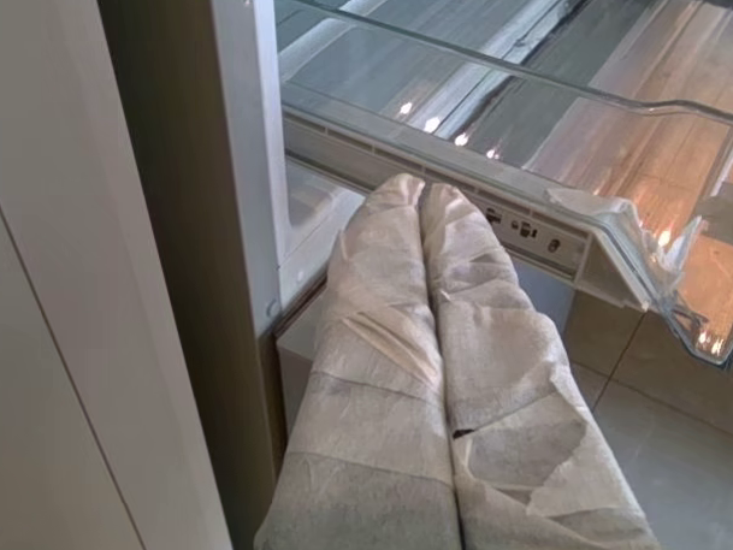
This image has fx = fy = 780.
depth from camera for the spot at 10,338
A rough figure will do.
Around 32cm.
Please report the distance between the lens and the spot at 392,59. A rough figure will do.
Around 54cm.
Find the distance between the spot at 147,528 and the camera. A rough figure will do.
Around 49cm.
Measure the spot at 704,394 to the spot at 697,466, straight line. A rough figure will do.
Around 15cm.
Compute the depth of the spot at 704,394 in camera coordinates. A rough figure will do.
Around 139cm.
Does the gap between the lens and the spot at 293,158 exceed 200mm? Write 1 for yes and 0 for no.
1
